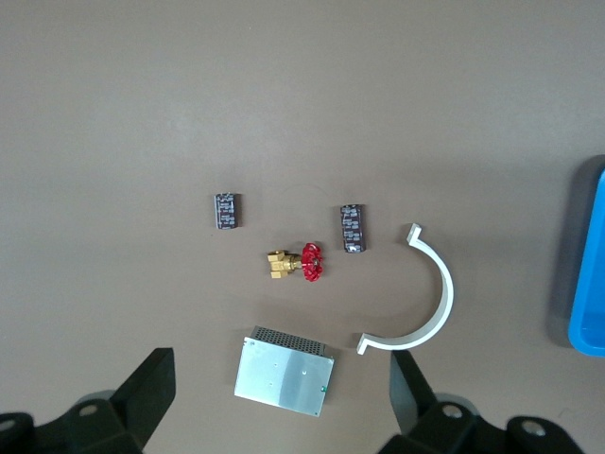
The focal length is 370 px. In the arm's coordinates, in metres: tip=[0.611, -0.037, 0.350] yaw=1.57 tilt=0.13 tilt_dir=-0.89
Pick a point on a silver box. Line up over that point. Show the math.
Silver box: pixel (285, 371)
Spot straight below the gripper: (323, 232)
Gap right in the picture ≈ -0.055 m
Gap up in the picture ≈ -0.193 m
Picture right, in the arm's axes = (cos(yaw), sin(yaw)) = (cos(1.57), sin(1.57)) = (0.001, 1.000)
Picture up, in the arm's axes = (-sin(yaw), cos(yaw)) = (-1.000, 0.001)
Move = gap right · picture right + gap up · picture up = -0.055 · (0.001, 1.000) + (-0.193) · (-1.000, 0.001) = (0.193, -0.055) m
Goal = tip + move = (0.611, -0.037) + (0.193, -0.055) = (0.804, -0.092) m
Length of the move = √(0.193² + (-0.055)²) = 0.201 m
Lined up before moving (within 0.02 m)? 0.201 ≥ 0.02, so no
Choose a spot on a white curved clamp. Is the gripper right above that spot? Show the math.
White curved clamp: pixel (417, 338)
Spot straight below the gripper: (323, 232)
Gap right in the picture ≈ 0.129 m
Gap up in the picture ≈ -0.145 m
Picture right, in the arm's axes = (cos(yaw), sin(yaw)) = (cos(1.57), sin(1.57)) = (0.001, 1.000)
Picture up, in the arm's axes = (-sin(yaw), cos(yaw)) = (-1.000, 0.001)
Move = gap right · picture right + gap up · picture up = 0.129 · (0.001, 1.000) + (-0.145) · (-1.000, 0.001) = (0.145, 0.129) m
Goal = tip + move = (0.611, -0.037) + (0.145, 0.129) = (0.756, 0.092) m
Length of the move = √(0.145² + 0.129²) = 0.194 m
Lined up (within 0.02 m)? 0.194 ≥ 0.02, so no
